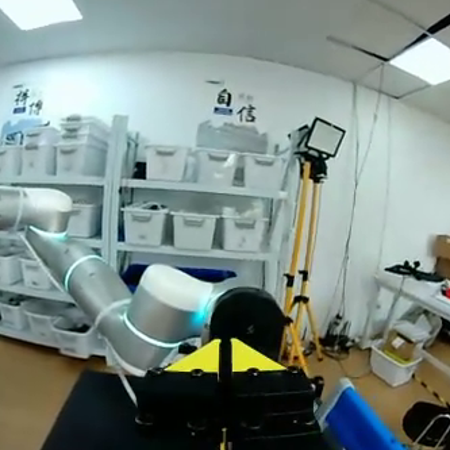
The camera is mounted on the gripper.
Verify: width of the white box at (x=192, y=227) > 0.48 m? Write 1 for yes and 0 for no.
0
